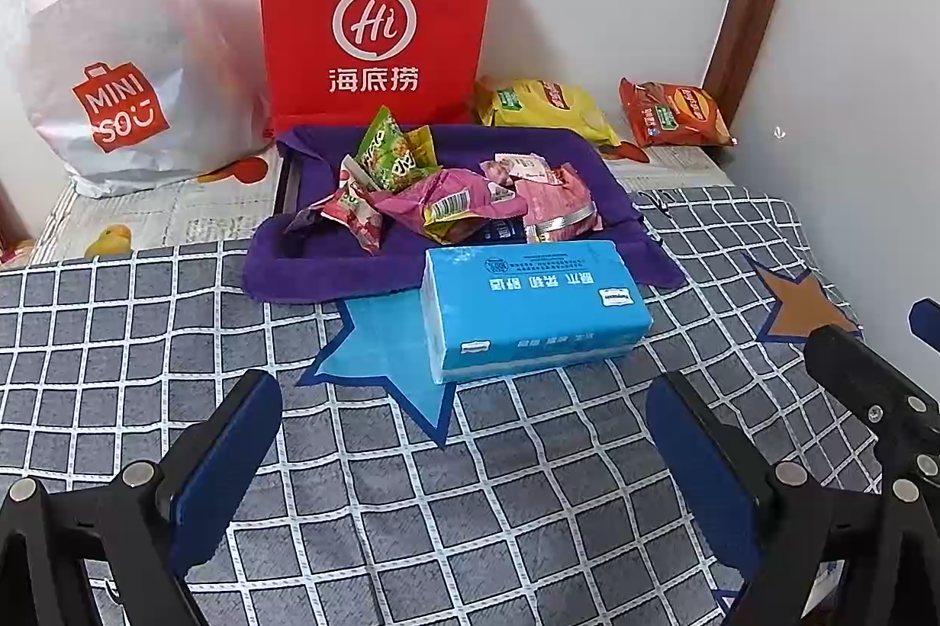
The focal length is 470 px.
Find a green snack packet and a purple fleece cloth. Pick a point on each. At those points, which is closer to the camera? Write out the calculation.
Green snack packet: pixel (385, 153), depth ≈ 40.9 cm
Purple fleece cloth: pixel (317, 263), depth ≈ 34.4 cm
Comparison: 34.4 < 40.9
Closer: purple fleece cloth
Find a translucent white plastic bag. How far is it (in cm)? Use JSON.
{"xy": [130, 85], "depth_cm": 34.8}
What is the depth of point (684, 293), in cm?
41.6
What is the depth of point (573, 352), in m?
0.330
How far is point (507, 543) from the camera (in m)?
0.242
